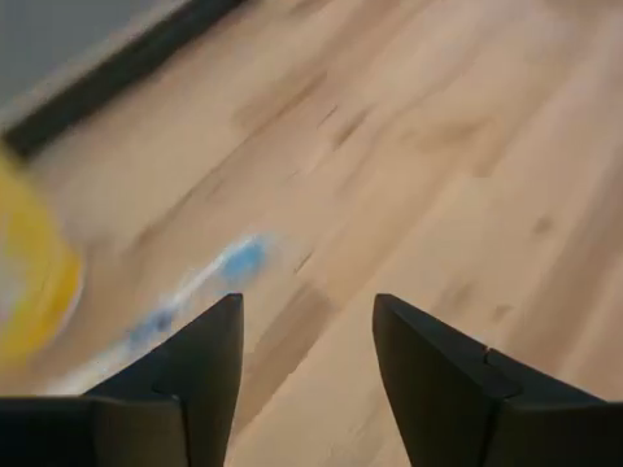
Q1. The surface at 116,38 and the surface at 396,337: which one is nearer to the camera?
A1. The surface at 396,337

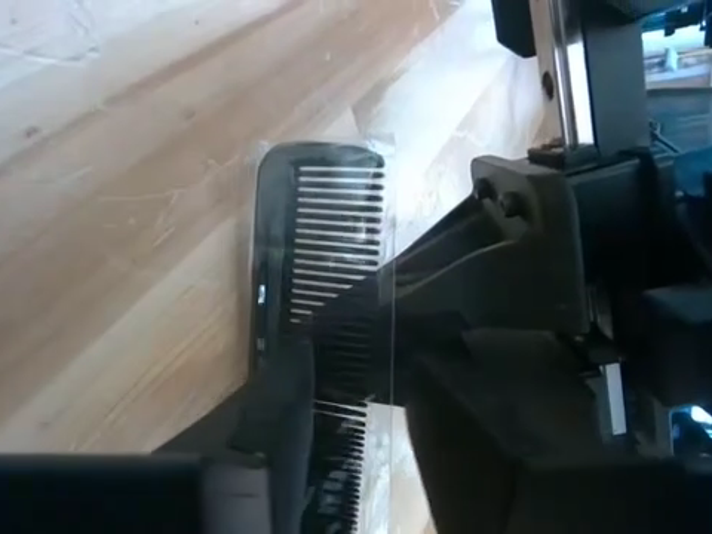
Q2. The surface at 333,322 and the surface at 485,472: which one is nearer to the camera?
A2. The surface at 485,472

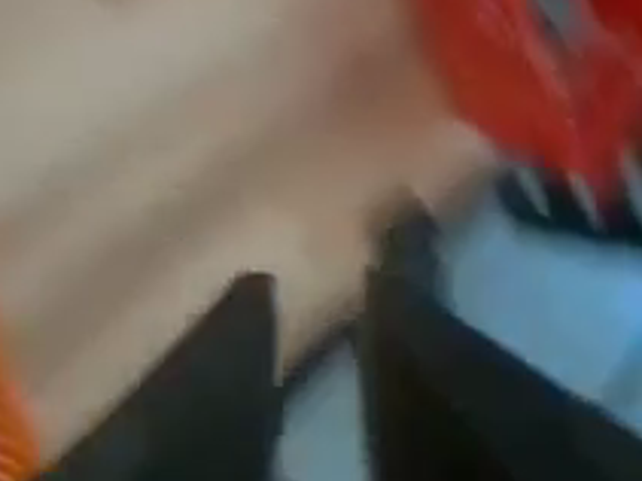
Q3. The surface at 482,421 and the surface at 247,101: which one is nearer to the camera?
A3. The surface at 482,421

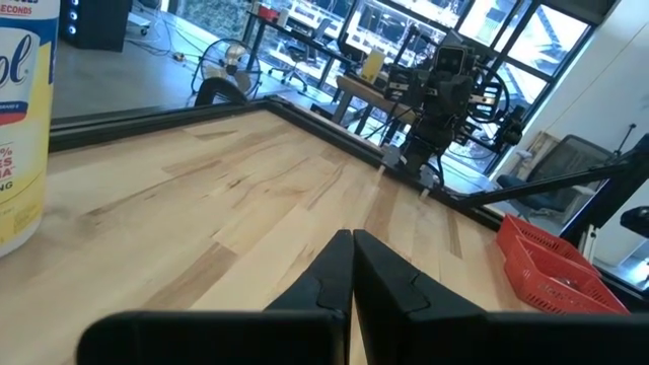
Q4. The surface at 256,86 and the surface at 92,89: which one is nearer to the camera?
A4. The surface at 92,89

